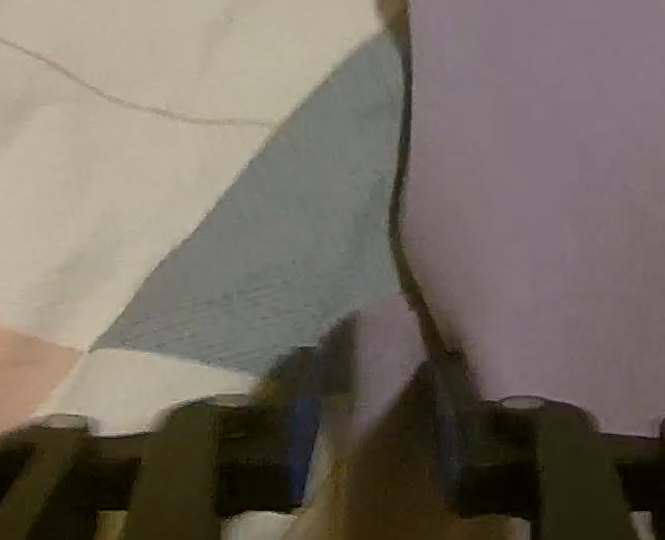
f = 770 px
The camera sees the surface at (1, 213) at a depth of 0.148 meters.
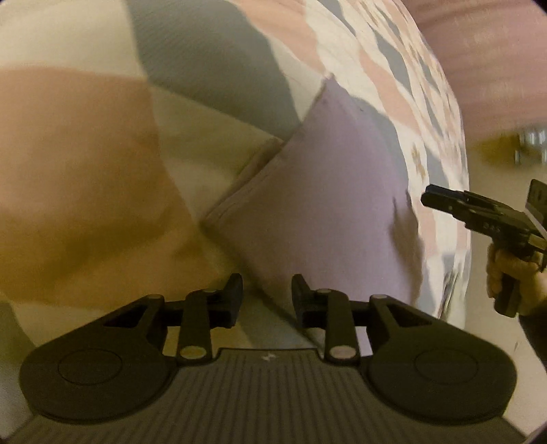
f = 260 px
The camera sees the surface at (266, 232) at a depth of 0.167 meters.
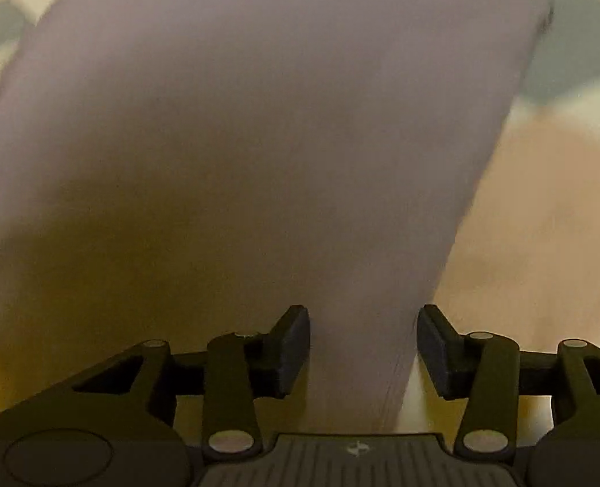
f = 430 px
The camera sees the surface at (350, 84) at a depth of 0.192 meters.
